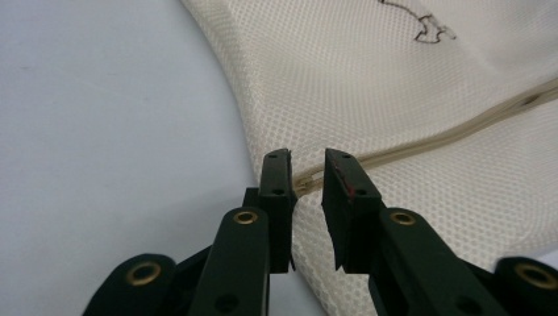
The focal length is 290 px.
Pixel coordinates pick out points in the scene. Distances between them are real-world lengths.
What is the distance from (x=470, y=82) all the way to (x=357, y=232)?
20.4 centimetres

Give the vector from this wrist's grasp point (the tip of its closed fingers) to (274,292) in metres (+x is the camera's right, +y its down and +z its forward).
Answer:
(-0.012, 0.054, 0.016)

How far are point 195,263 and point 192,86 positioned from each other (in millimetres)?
151

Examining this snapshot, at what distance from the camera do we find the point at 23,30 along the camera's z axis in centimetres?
19.8

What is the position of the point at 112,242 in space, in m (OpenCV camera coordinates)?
(-0.081, 0.041, 0.138)

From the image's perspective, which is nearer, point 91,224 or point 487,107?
point 91,224

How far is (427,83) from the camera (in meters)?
0.215

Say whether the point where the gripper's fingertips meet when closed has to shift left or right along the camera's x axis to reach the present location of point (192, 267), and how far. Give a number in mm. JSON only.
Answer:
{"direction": "left", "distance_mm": 29}

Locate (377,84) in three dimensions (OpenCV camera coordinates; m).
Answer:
(0.070, -0.053, 0.205)

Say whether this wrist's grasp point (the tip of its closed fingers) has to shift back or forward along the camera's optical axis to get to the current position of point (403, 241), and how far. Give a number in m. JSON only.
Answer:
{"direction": "back", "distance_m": 0.049}

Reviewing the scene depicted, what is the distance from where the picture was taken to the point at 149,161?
6.34 inches

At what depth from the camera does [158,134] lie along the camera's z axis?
17.0 centimetres

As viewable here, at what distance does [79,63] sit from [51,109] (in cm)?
4.0

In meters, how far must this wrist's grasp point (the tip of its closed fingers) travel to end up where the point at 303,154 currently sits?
0.046

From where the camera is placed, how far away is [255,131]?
165mm

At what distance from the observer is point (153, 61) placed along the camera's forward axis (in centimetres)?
19.9

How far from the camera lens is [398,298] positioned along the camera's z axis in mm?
65

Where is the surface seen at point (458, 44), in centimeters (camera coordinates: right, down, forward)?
(15.2, -9.6, 23.9)

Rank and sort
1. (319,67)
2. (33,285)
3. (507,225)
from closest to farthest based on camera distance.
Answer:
(33,285) → (507,225) → (319,67)

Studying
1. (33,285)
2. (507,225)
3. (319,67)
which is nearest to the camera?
(33,285)

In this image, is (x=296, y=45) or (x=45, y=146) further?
(x=296, y=45)

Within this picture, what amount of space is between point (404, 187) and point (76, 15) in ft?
0.858

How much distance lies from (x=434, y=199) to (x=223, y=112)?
0.452ft

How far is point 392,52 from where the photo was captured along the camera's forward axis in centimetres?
22.5

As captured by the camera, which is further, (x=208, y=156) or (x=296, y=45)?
(x=296, y=45)

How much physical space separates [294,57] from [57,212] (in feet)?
0.548

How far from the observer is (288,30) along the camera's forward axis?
0.209 m
